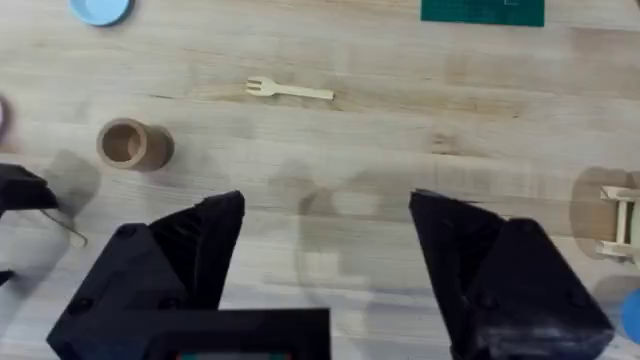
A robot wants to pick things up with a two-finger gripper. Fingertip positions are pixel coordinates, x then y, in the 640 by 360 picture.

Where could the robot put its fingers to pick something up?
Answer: [[125, 177], [145, 115]]

